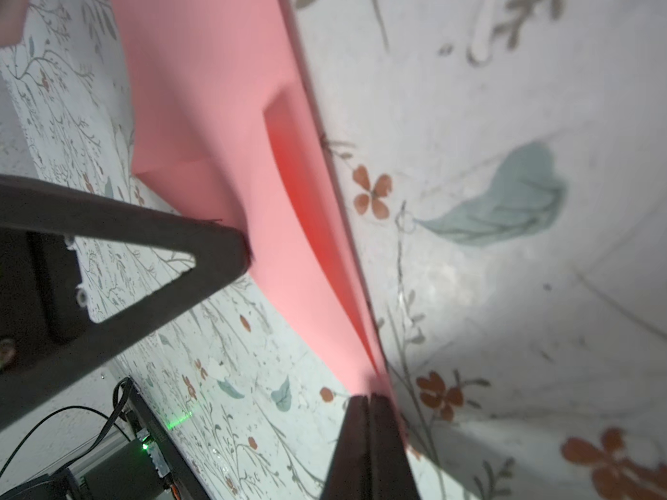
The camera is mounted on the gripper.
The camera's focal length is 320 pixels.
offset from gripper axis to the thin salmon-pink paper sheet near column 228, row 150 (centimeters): left: 5, up: 6
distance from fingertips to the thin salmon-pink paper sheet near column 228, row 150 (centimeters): 9
